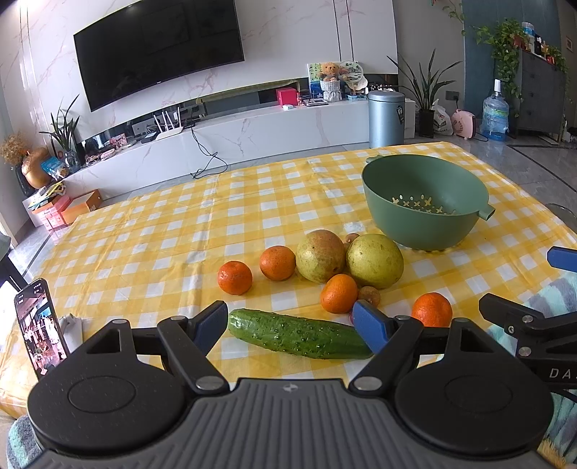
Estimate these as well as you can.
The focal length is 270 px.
Guess how far the spot at pixel x=148, y=246 is from the lens. (Unit: metres)
=> about 0.448m
Guess how far the spot at pixel x=481, y=339 is from the lens. (Unit: metres)
=> about 0.071m
Guess how far the spot at pixel x=356, y=271 is from the lens. (Unit: metres)
=> about 0.294m
Guess how far the spot at pixel x=146, y=243 is from the lens. (Unit: metres)
=> about 0.457m
Guess how far the spot at pixel x=311, y=242 is from the lens. (Unit: metres)
=> about 0.309m
